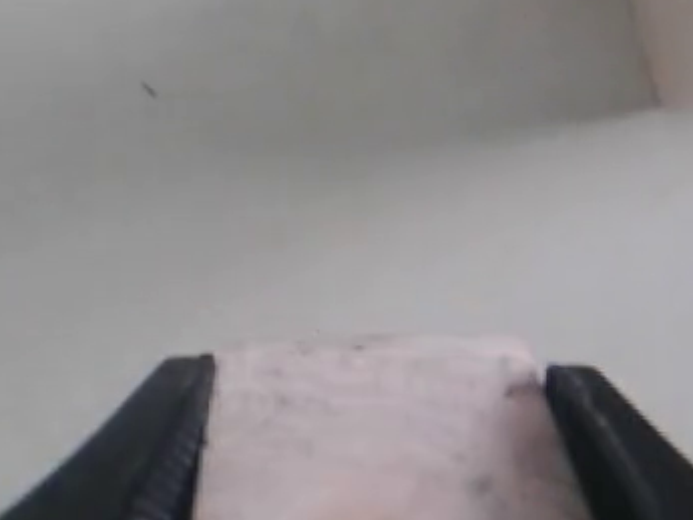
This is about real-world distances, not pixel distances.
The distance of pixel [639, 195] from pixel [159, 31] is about 0.134 m.
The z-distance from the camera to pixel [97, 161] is 0.254 m.
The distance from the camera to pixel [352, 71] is 0.254 m.
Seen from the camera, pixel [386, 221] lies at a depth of 0.260 m.
